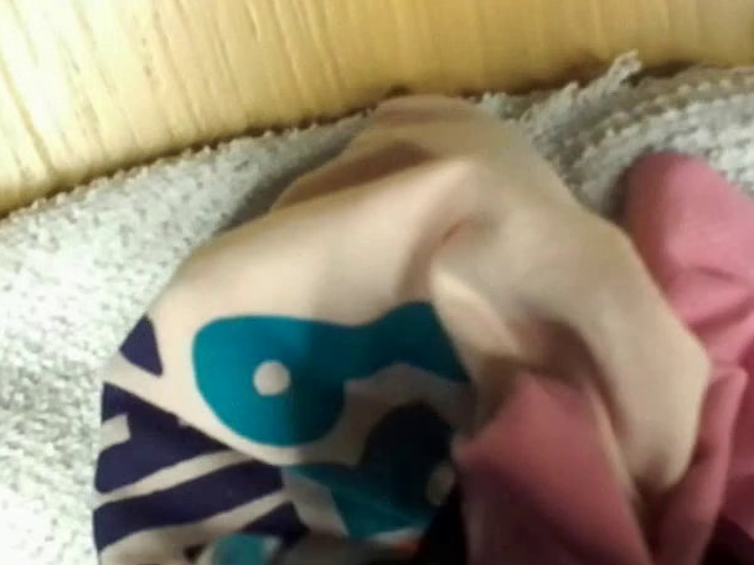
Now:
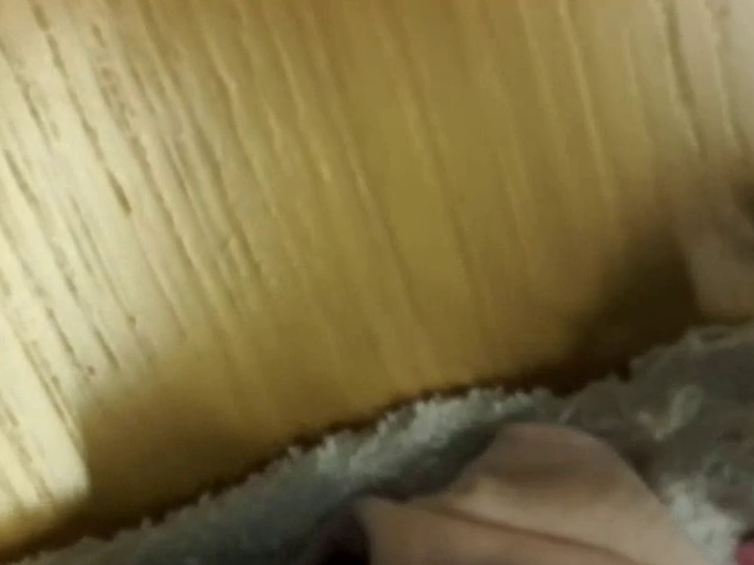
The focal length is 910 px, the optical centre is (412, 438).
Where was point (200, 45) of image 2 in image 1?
out of view
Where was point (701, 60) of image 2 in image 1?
out of view
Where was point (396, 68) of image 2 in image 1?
out of view
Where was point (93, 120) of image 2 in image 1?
out of view
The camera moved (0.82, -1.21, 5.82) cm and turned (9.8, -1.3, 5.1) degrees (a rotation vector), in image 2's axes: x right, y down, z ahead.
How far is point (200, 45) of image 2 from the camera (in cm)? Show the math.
In image 1: out of view, so can't triangulate
Depth by eye: about 12.0 cm
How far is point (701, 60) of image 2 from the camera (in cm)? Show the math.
In image 1: out of view, so can't triangulate
Depth by eye: about 12.5 cm
